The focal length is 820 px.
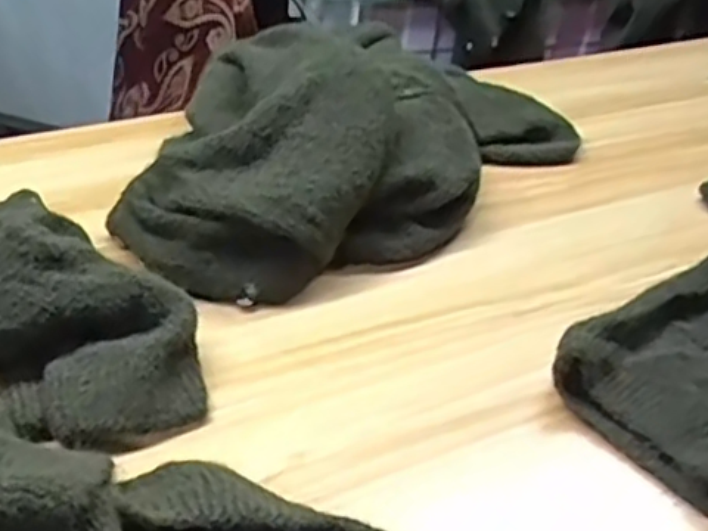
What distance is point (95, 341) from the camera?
0.614 metres

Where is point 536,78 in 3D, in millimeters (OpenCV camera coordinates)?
(292, -300, 1345)

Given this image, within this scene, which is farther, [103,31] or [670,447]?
[103,31]

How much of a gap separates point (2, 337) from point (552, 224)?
0.570 m

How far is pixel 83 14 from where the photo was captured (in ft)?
6.347

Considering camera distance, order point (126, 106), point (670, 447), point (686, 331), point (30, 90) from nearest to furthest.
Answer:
point (670, 447) → point (686, 331) → point (126, 106) → point (30, 90)

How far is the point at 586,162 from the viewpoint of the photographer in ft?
3.354

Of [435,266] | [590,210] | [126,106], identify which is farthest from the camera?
[126,106]

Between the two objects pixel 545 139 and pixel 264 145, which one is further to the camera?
pixel 545 139

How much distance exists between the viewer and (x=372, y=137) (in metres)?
0.780

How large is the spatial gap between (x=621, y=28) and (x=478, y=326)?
1142mm

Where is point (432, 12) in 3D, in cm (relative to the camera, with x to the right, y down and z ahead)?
(15.1, -48.6, 159.3)

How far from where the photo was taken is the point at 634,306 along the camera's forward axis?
2.289 feet

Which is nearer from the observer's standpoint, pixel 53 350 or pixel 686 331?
pixel 53 350

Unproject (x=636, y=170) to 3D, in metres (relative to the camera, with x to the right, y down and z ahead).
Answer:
(0.339, -0.115, 1.013)

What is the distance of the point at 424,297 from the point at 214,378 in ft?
0.722

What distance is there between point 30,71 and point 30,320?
172.6cm

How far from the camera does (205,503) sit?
471 millimetres

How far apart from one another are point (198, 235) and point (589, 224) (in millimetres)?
428

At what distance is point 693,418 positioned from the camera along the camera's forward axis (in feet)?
2.041

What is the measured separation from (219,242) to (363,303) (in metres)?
0.142

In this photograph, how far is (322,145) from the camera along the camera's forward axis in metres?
0.765

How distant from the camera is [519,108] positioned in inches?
42.00
